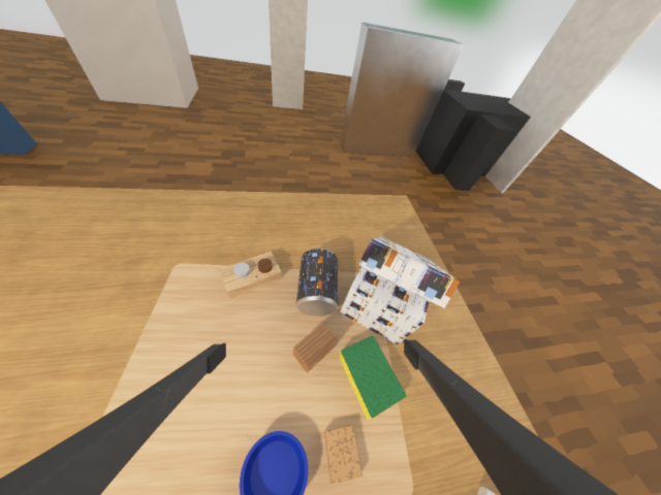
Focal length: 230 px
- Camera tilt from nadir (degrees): 40
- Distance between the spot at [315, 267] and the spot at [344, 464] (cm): 27
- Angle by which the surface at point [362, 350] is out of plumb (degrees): 90
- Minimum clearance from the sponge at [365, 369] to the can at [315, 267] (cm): 6
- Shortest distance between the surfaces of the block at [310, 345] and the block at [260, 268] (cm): 13
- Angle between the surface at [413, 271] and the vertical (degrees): 41
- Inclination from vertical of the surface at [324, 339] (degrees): 90
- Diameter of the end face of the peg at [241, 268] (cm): 3
